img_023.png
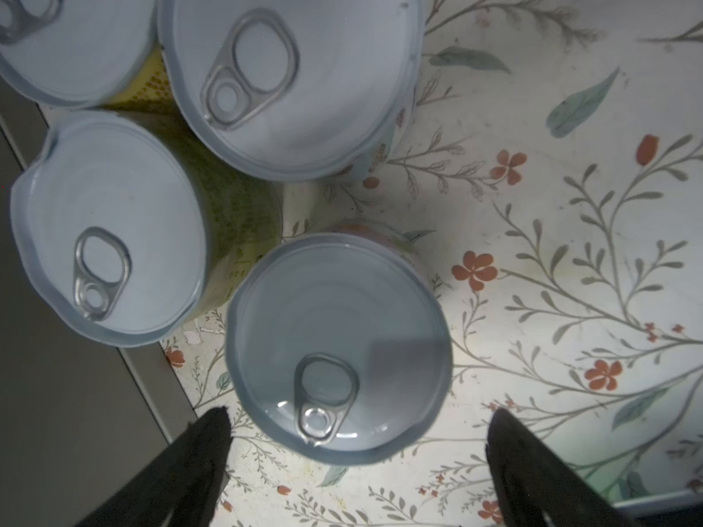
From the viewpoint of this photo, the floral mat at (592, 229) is 13.0cm away.
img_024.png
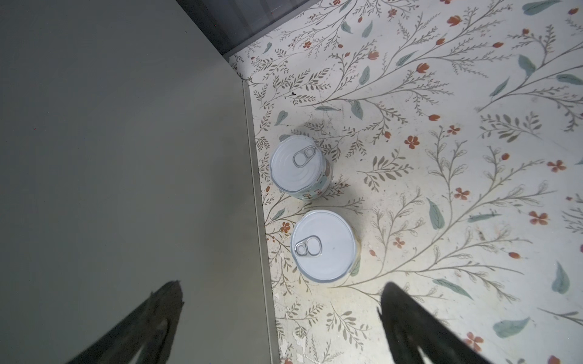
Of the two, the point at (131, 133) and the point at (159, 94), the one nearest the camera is the point at (131, 133).
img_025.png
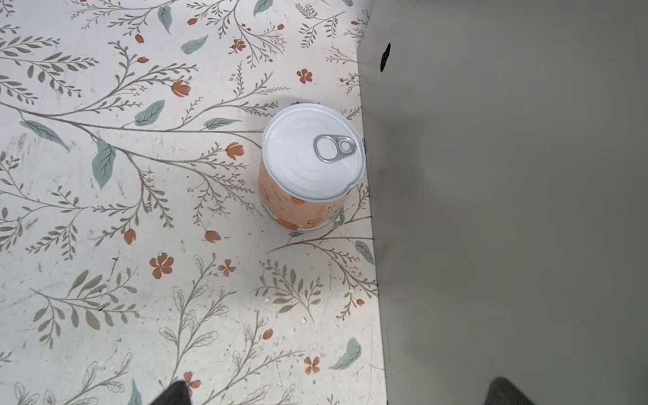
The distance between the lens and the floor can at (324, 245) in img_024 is 23.0cm.
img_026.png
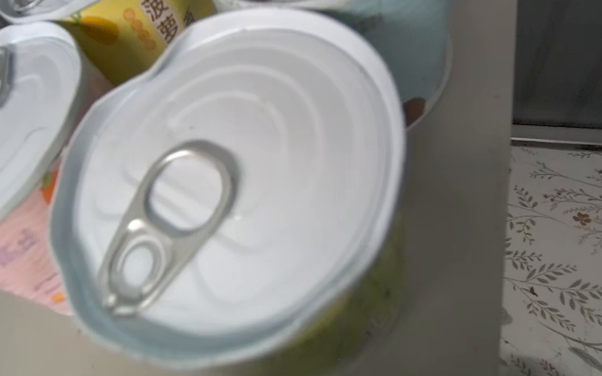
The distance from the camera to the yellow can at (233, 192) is 7.2cm.
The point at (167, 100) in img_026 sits 8.9cm from the camera.
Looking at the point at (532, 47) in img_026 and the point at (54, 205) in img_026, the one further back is the point at (532, 47) in img_026.
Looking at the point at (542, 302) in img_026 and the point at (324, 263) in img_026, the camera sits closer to the point at (324, 263) in img_026.
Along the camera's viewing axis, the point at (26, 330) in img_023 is 14.1cm out.
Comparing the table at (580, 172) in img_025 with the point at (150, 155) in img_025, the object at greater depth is the point at (150, 155) in img_025.
